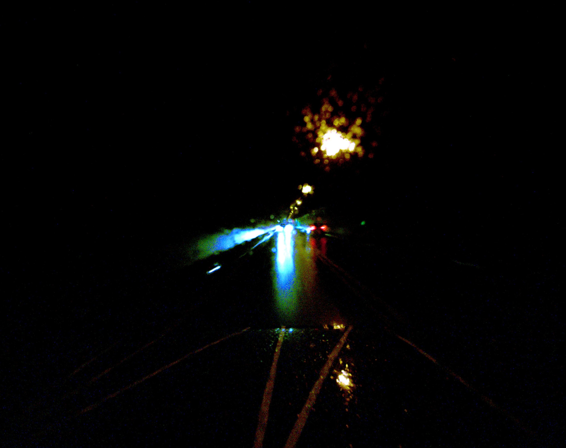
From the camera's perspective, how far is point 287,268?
7423mm

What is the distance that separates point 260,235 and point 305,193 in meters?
8.08

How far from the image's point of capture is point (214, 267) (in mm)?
7283

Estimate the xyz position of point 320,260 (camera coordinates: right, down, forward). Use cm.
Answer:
(158, 150, 867)

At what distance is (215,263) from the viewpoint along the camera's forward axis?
8.01 metres

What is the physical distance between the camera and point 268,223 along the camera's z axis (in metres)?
39.8

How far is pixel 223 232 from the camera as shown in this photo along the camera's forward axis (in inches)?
443

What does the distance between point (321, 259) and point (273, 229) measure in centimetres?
4231

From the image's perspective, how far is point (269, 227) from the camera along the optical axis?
4186 centimetres

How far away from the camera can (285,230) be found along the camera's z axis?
3723 centimetres

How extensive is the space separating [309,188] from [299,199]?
8.59m

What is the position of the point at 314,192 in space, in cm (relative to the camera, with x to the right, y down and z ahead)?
(351, -393, 2307)

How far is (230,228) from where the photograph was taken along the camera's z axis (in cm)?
1276

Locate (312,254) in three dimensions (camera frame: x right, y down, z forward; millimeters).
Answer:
(1450, 1461, 10251)

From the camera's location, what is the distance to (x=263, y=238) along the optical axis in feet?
71.4
